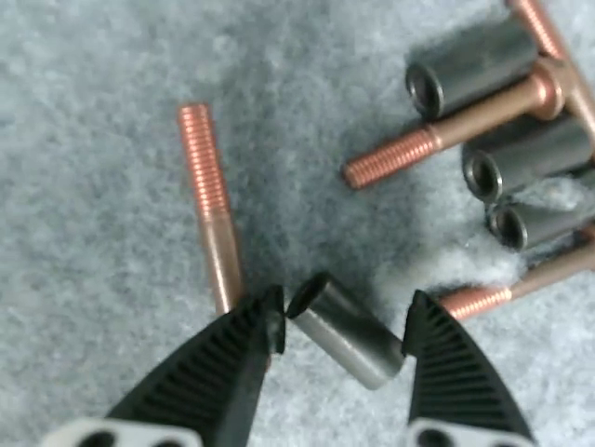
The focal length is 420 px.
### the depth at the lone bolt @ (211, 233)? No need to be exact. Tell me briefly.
Relative to the camera, the lone bolt @ (211, 233) sits at a depth of 0.12 meters.

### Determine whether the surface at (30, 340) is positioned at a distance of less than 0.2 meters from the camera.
yes

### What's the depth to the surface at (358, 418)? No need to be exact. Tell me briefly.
From the lens, the surface at (358, 418) is about 0.14 meters away.

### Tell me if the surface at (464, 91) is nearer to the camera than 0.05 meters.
no

